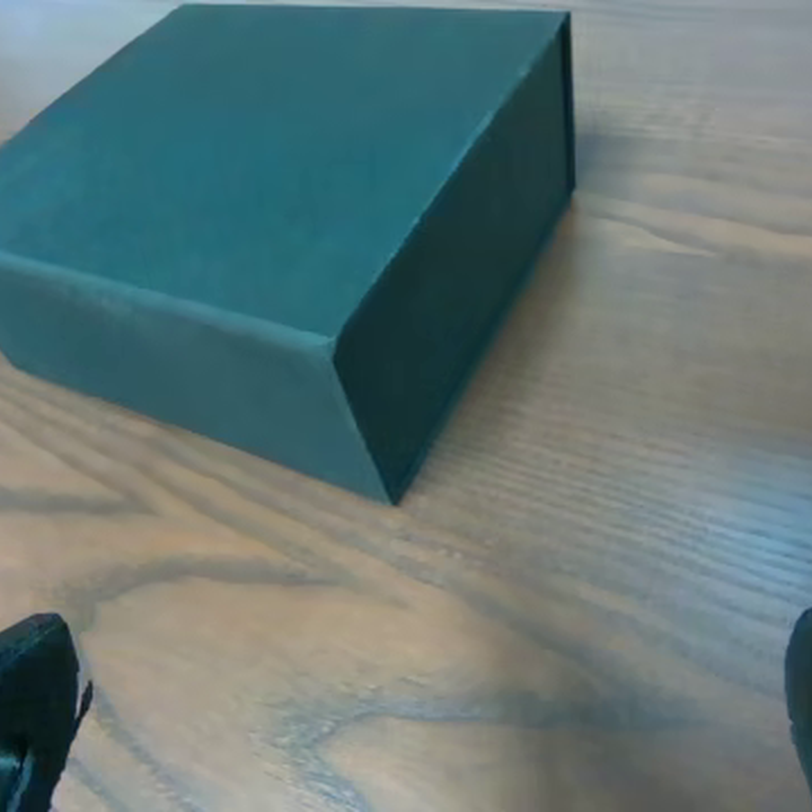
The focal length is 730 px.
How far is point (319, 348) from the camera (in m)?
0.194
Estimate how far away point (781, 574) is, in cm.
21.2
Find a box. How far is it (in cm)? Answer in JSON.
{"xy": [237, 246], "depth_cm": 22.4}
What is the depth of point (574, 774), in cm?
19.0
